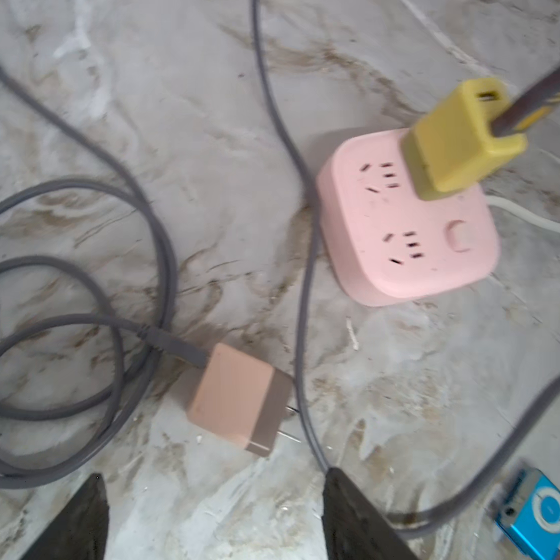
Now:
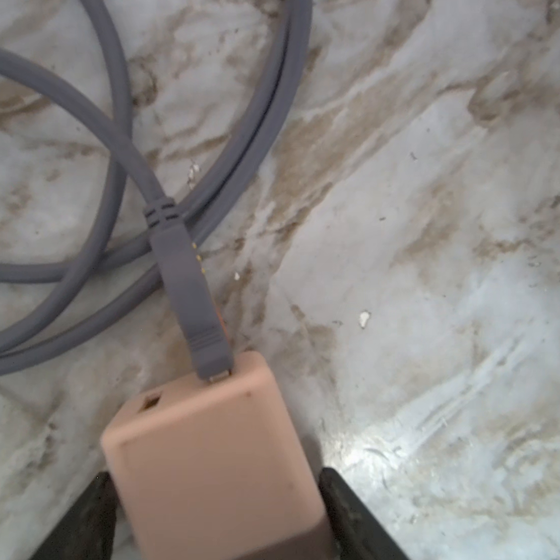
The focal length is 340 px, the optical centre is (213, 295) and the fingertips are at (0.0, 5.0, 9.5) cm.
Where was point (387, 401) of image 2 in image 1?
[213, 483]
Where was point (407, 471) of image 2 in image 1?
[225, 524]
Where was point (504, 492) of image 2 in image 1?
[277, 533]
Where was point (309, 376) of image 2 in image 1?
[172, 472]
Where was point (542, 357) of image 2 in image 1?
[286, 455]
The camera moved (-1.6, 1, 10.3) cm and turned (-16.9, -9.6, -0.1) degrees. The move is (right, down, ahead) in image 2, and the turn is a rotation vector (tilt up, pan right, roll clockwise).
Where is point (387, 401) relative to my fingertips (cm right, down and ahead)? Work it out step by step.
Match in image 1: (213, 483)
Lens distortion: small
With the camera's turn undone = (213, 483) rotated by (16.9, 9.6, 0.1) degrees = (268, 369)
Disparity in x = 268 − 387 = -119 px
Pixels from centre = 268 − 213 = 55 px
Depth = (focal length × move right − pixels from centre × move ahead) / disparity = (340 × (-1.6) − 55 × 10.3) / (-119) = (-544 − 566.5) / (-119) = -1110.5 / (-119) = 9.3 cm
Right of the camera ≈ 4.8 cm
Down from the camera ≈ 2.7 cm
Offset = (right, down, depth) − fingertips = (4.8, 2.7, 9.3) − (0.0, 5.0, 9.5) = (4.8, -2.3, -0.2) cm
Between the fingers? no
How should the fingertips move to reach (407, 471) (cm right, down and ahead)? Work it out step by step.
Match in image 1: (225, 524)
Lens distortion: small
With the camera's turn undone = (225, 524) rotated by (16.9, 9.6, 0.1) degrees = (277, 402)
Disparity in x = 277 − 407 = -130 px
Pixels from centre = 277 − 213 = 64 px
Depth = (focal length × move right − pixels from centre × move ahead) / disparity = (340 × (-1.6) − 64 × 10.3) / (-130) = (-544 − 659.2) / (-130) = -1203.2 / (-130) = 9.3 cm
Right of the camera ≈ 5.3 cm
Down from the camera ≈ 4.5 cm
Offset = (right, down, depth) − fingertips = (5.3, 4.5, 9.3) − (0.0, 5.0, 9.5) = (5.3, -0.5, -0.2) cm
Between the fingers? no
